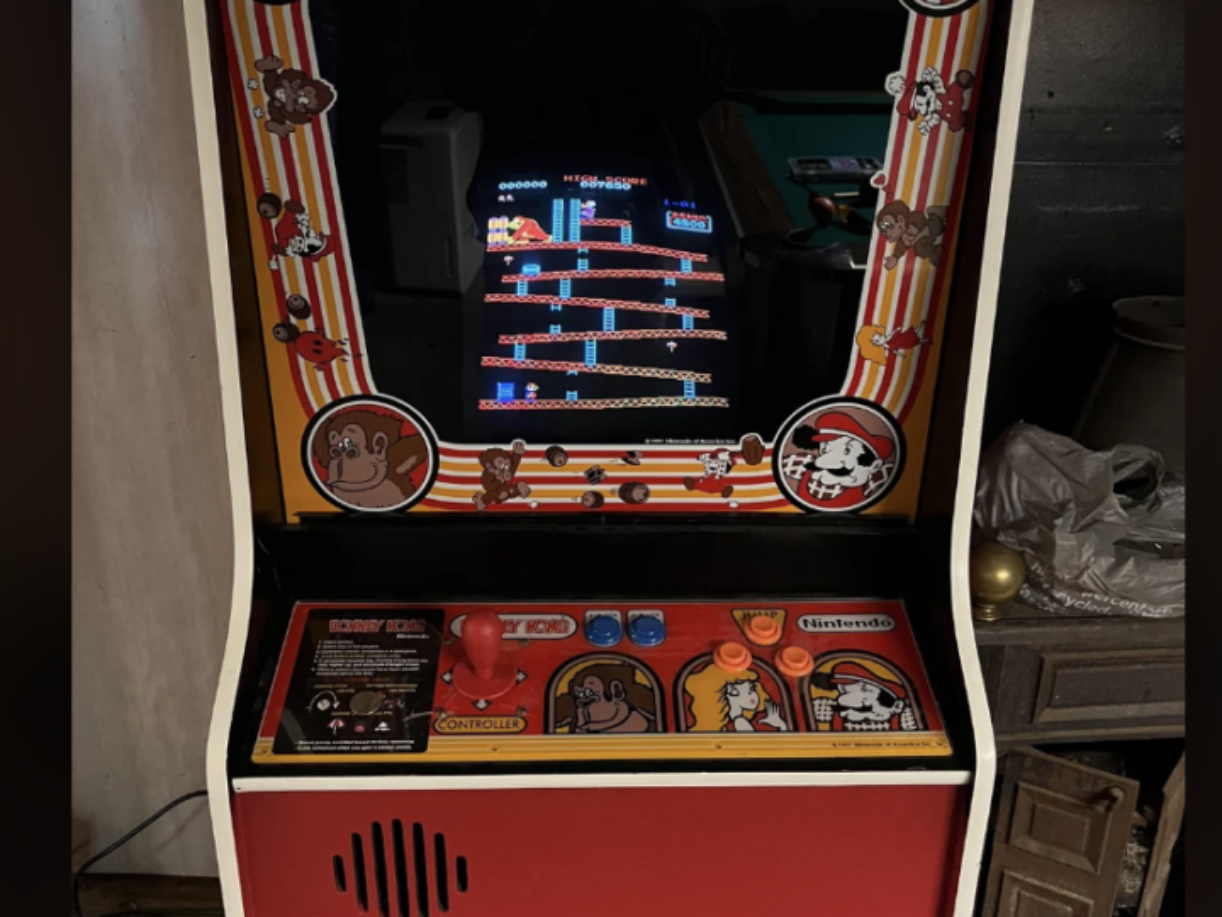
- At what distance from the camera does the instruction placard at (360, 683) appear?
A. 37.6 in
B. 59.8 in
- B. 59.8 in
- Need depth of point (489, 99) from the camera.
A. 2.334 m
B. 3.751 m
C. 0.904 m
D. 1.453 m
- D. 1.453 m
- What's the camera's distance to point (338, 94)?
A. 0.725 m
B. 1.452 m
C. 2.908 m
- B. 1.452 m
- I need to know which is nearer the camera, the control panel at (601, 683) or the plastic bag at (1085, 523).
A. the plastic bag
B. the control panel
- B. the control panel
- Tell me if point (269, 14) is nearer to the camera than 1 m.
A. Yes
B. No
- B. No
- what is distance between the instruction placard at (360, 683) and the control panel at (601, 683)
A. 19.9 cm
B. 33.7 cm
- A. 19.9 cm
